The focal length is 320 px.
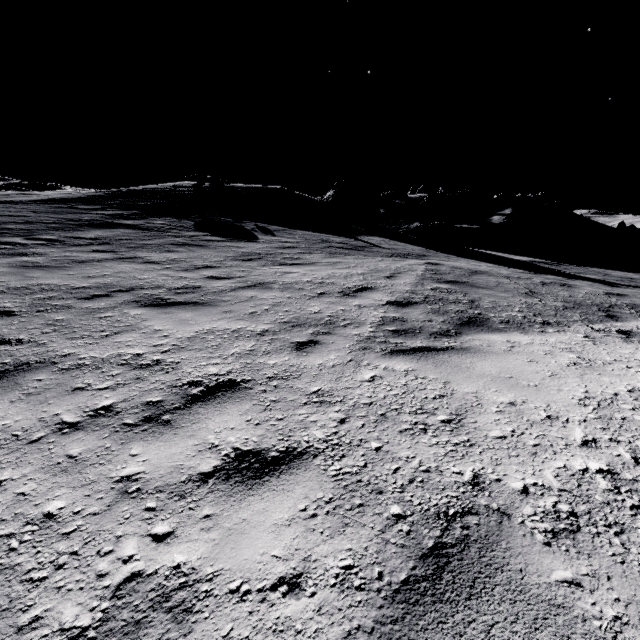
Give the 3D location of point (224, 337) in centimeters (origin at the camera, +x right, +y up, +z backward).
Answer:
(-122, -22, -410)

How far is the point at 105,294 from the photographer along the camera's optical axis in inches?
225

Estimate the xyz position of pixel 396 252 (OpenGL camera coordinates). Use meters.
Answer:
(3.10, 2.73, -12.96)

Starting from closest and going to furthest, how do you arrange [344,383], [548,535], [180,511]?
1. [548,535]
2. [180,511]
3. [344,383]

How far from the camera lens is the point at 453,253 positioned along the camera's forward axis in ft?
51.3

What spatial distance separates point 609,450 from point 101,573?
9.53 feet

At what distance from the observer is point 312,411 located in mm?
2594

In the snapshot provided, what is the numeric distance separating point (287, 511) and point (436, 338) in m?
3.21

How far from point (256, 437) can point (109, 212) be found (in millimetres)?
16362

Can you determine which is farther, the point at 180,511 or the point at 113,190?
the point at 113,190

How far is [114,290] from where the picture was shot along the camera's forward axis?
594 centimetres

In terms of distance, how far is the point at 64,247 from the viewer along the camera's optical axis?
8867mm

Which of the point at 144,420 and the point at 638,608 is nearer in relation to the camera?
the point at 638,608

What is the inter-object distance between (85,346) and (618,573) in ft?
15.6

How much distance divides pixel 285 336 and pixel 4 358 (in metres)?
3.04

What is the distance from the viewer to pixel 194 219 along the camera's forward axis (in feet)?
49.3

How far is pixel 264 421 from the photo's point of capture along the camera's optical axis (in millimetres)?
2480

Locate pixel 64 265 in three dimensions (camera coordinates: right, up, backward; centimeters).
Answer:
(-579, 123, -725)

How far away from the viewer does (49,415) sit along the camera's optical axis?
2.52 metres

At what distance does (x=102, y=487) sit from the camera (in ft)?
6.14

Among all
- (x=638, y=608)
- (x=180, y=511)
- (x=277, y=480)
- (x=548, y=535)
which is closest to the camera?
(x=638, y=608)

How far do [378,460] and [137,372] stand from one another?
252 cm

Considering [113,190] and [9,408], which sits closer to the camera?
[9,408]
